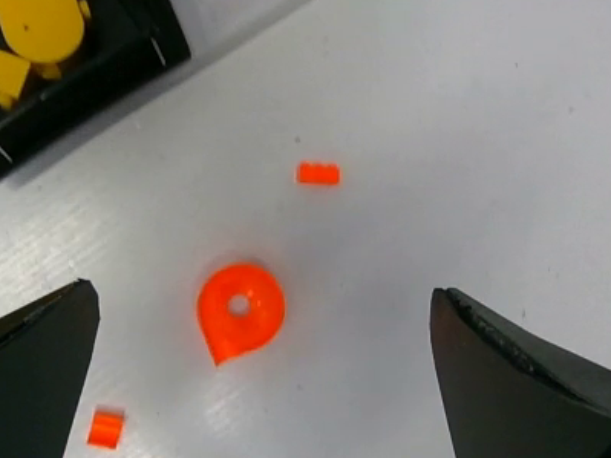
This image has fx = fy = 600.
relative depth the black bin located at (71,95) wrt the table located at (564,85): -0.11 meters
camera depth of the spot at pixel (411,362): 0.36 meters
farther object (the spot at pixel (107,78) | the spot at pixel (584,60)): the spot at pixel (584,60)
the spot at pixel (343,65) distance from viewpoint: 0.36 meters
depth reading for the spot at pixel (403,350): 0.36 meters
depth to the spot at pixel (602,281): 0.40 meters
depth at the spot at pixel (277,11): 0.35 meters
